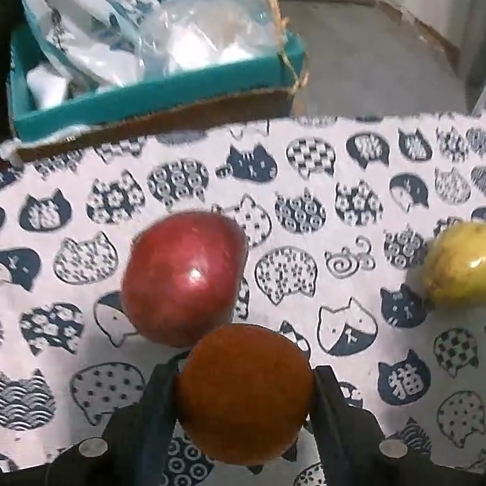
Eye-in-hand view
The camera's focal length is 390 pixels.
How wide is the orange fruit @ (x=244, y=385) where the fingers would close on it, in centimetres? 3.7
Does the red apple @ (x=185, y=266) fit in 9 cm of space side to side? yes
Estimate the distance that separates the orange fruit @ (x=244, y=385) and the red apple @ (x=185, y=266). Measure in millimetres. 85
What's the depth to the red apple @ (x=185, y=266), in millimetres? 174
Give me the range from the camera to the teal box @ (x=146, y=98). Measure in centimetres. 37.2
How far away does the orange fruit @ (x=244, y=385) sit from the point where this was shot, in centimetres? 10.0
